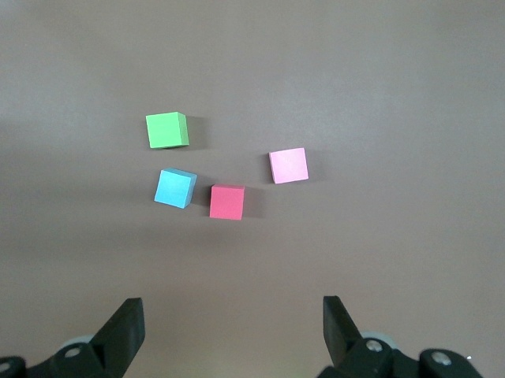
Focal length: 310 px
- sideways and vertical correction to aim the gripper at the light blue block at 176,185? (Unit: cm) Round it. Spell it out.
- Left thirteen centimetres, up two centimetres
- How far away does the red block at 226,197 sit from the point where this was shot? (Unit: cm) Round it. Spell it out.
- Fifty-seven centimetres
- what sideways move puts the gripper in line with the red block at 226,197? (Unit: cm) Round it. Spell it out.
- Left four centimetres
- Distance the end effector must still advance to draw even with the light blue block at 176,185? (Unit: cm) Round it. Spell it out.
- Forty-two centimetres
